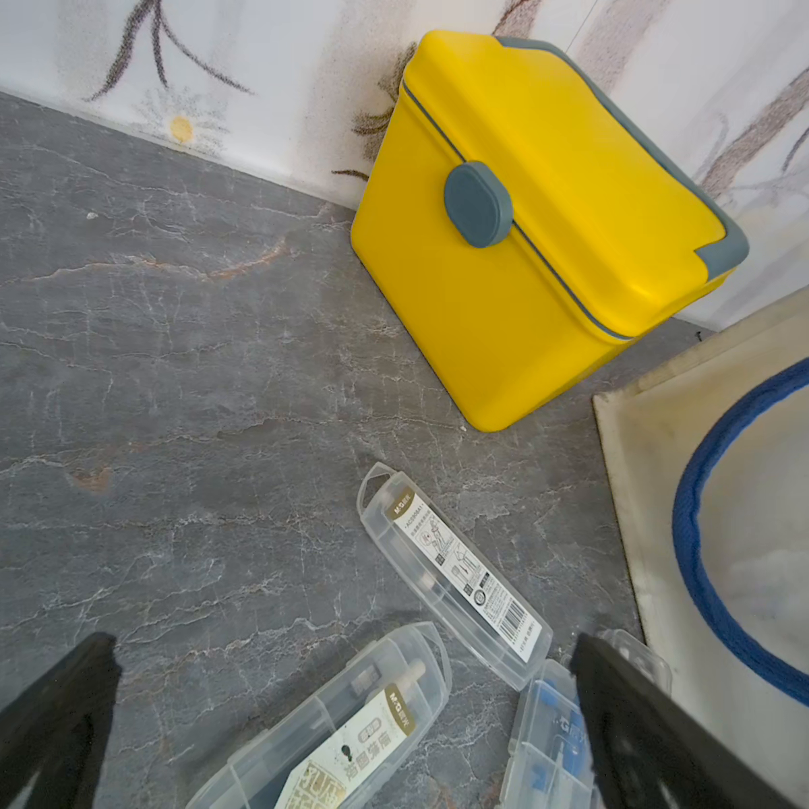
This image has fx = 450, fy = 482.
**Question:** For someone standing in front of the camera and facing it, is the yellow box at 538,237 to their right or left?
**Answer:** left

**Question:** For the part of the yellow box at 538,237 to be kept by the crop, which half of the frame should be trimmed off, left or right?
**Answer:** left

